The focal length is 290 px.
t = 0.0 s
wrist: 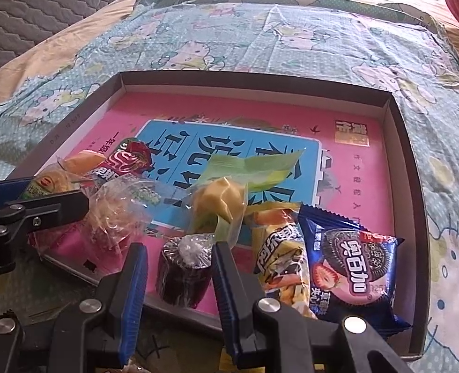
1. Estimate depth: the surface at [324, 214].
16.4cm.
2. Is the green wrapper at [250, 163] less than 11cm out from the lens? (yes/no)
No.
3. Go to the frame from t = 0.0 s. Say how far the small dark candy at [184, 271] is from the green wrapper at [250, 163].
9.9cm.
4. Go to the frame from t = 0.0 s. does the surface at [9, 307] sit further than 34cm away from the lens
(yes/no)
No.
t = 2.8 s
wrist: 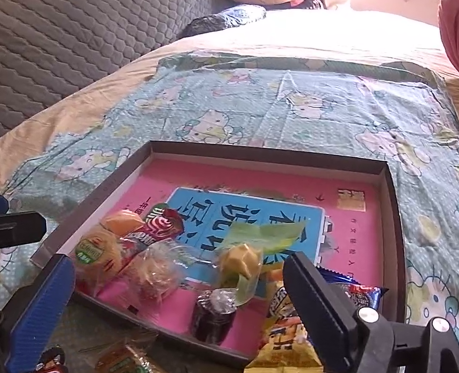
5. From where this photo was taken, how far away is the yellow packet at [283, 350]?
12.9cm.
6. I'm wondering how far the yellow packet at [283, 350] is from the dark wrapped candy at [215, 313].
5.4cm.
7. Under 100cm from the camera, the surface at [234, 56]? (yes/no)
Yes.
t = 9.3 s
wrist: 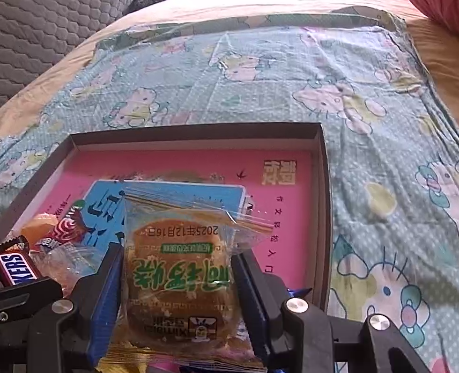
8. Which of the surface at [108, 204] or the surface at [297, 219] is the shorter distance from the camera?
The surface at [297, 219].
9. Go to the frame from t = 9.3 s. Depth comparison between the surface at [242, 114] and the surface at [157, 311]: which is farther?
The surface at [242, 114].
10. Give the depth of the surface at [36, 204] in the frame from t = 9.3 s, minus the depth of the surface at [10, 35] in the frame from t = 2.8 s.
-21.5cm.
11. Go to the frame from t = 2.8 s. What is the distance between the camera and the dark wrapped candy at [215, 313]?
16.8cm.
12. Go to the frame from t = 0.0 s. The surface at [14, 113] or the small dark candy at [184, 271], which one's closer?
The small dark candy at [184, 271].
